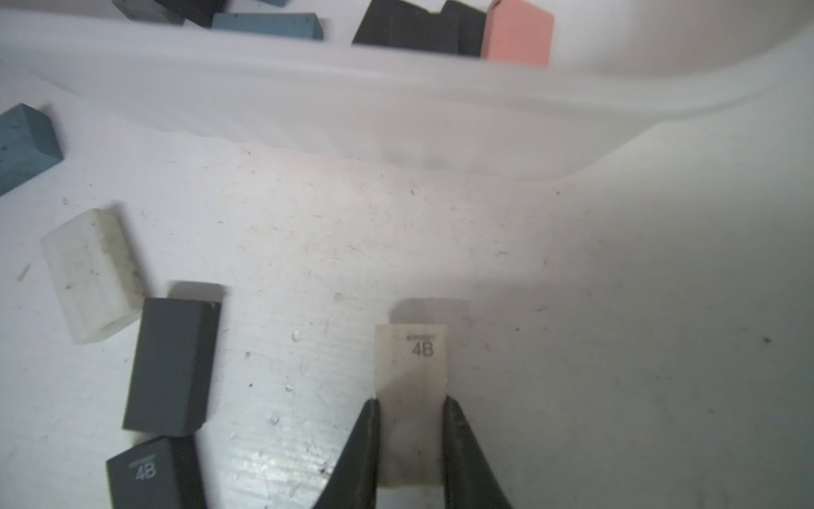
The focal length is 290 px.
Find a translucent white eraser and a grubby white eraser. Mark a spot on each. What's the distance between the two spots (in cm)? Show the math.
Translucent white eraser: at (94, 274), depth ≈ 11.0 cm
Grubby white eraser: at (411, 347), depth ≈ 9.3 cm
Gap across the image ≈ 12.4 cm
Depth gap = 11.0 − 9.3 = 1.7 cm
Total distance = √(gap across the image² + depth gap²) = √(12.4² + 1.7²) = 12.5 cm
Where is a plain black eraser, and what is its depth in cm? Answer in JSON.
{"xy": [171, 377], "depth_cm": 10.3}
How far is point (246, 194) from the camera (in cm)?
12.1
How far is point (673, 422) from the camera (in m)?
0.10
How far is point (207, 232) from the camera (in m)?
0.12
